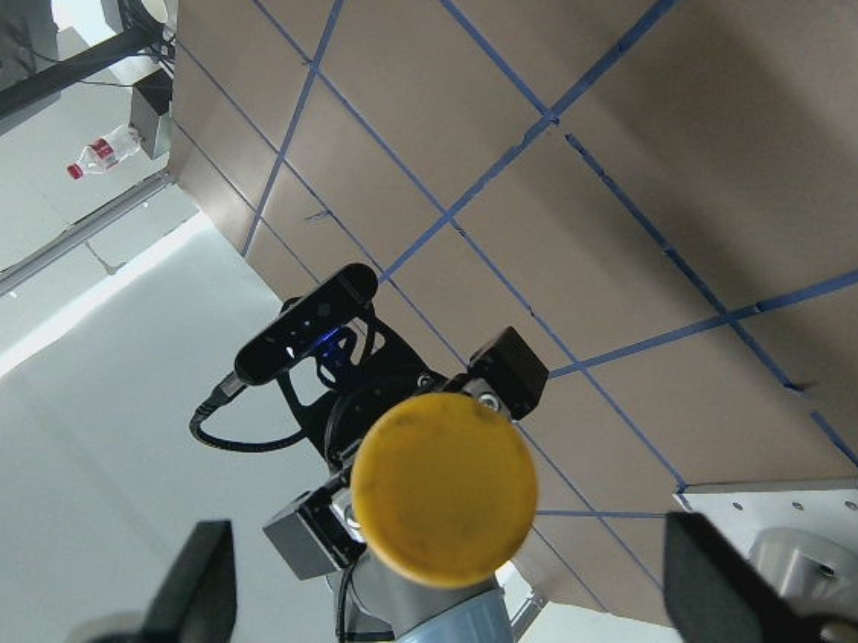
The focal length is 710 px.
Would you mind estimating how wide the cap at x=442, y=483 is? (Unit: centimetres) around 5.0 centimetres
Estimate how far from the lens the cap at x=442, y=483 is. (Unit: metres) around 0.190 metres
